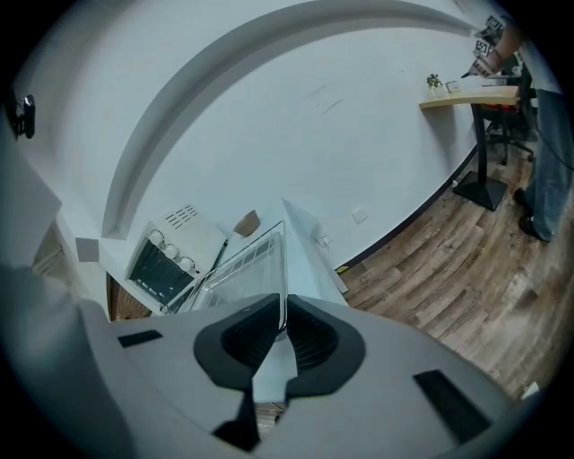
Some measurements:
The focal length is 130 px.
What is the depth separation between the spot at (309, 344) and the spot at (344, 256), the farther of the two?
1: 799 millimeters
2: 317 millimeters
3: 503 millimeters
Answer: 1
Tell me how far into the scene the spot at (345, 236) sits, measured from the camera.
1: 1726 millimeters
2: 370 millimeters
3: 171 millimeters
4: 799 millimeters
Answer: 4
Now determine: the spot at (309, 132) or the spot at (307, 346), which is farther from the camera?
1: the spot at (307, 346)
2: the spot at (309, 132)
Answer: 2
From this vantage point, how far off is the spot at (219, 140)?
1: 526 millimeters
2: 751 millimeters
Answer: 1
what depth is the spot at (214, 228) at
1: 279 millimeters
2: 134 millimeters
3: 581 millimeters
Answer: 3
